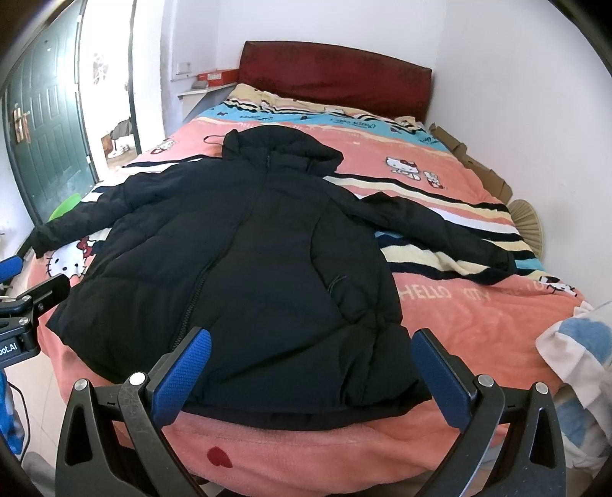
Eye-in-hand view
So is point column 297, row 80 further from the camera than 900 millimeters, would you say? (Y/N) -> Y
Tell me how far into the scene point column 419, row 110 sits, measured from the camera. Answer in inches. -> approx. 54.5 inches
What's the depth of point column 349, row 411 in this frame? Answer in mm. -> approx. 170 millimeters
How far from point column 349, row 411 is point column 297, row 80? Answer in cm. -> approx. 180.2 centimeters
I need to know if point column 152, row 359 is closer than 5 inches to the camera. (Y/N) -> N
